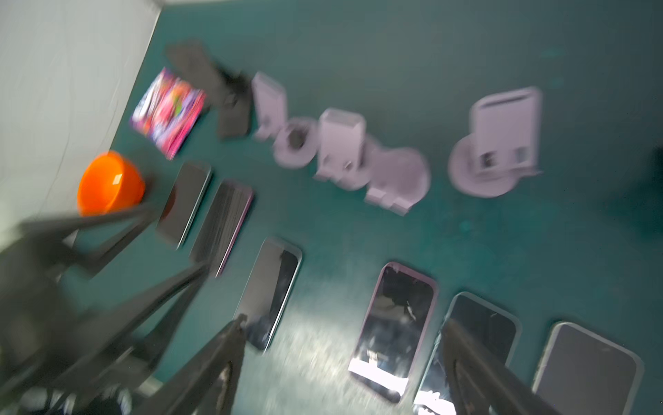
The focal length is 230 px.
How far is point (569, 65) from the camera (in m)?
0.316
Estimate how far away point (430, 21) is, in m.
0.387
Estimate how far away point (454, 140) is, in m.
0.335
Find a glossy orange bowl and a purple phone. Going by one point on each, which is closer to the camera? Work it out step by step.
Glossy orange bowl: pixel (118, 195), depth ≈ 41.0 cm
Purple phone: pixel (397, 319), depth ≈ 30.6 cm
Comparison: 30.6 < 41.0
Closer: purple phone
